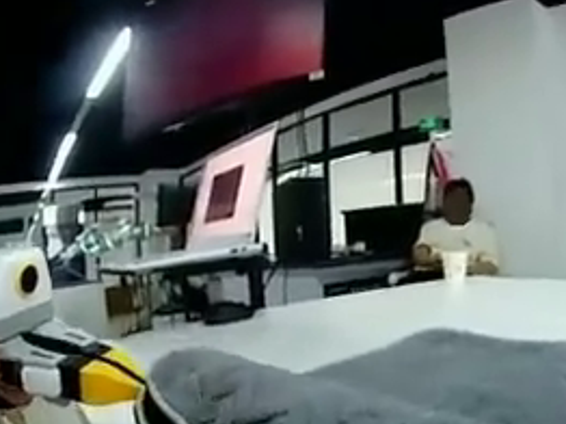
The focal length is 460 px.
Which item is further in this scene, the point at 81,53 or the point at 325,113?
the point at 325,113

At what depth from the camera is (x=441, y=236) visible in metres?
2.624

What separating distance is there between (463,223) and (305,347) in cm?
232.4

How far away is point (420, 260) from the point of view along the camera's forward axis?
103.18 inches

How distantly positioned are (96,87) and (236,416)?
14.572 feet

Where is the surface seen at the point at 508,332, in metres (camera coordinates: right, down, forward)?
(0.289, 0.150, 0.521)

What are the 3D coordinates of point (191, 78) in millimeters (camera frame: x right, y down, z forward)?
(-220, -306, 1004)

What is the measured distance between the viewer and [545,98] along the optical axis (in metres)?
2.597

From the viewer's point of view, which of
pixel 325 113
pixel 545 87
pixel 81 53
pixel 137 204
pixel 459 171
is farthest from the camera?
pixel 137 204

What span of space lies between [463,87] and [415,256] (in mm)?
1351

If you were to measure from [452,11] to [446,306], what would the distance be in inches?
124.21

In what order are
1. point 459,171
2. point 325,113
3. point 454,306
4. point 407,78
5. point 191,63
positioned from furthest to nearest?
1. point 325,113
2. point 407,78
3. point 459,171
4. point 191,63
5. point 454,306

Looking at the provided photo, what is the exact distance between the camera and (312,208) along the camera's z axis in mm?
3222

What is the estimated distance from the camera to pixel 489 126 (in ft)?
9.511

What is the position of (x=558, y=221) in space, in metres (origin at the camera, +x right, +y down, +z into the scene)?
(1.716, 0.001, 2.519)

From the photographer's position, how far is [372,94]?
4.696 meters

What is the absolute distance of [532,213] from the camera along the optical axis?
8.729 ft

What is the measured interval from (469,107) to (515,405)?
10.311 feet

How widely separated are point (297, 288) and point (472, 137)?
1599 millimetres

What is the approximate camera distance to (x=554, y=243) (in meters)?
2.550

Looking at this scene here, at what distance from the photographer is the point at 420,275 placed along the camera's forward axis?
8.522 ft

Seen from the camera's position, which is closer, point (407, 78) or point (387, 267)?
point (387, 267)

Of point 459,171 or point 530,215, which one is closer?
point 530,215
